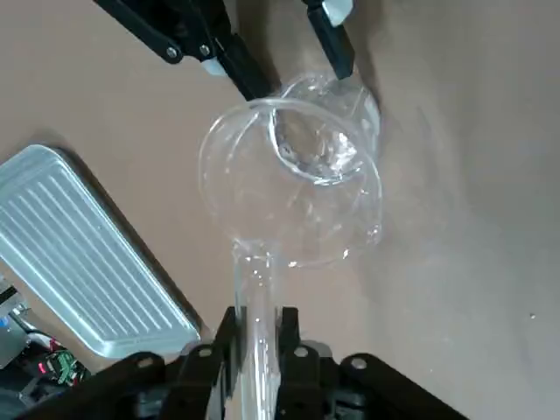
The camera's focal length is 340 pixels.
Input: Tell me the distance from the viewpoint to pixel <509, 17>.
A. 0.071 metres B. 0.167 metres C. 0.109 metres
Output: B
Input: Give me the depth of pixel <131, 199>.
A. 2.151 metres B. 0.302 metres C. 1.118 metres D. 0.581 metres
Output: B
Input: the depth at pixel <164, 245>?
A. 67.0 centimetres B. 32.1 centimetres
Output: B
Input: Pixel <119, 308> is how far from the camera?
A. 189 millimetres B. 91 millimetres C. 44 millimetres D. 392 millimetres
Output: D
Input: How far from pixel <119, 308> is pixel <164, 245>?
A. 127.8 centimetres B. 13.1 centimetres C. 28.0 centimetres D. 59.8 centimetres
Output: B
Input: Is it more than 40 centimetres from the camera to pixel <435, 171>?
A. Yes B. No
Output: B
